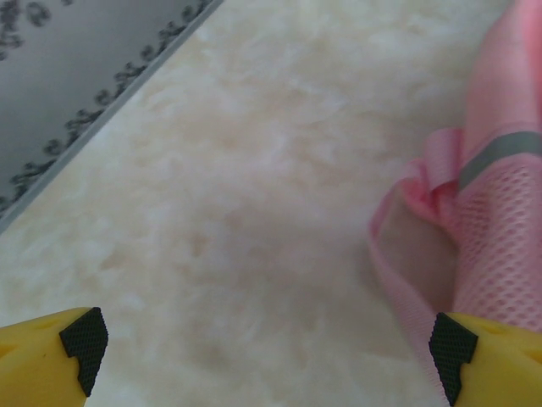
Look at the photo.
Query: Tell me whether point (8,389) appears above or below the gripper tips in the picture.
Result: In the picture, point (8,389) is below the gripper tips.
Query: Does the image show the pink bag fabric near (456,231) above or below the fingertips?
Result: The pink bag fabric near (456,231) appears above the fingertips in the image.
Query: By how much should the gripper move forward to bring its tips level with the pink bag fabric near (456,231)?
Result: About 0.064 meters along the axis.
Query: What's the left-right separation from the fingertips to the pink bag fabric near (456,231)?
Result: Estimate: 0.087 meters to the right.
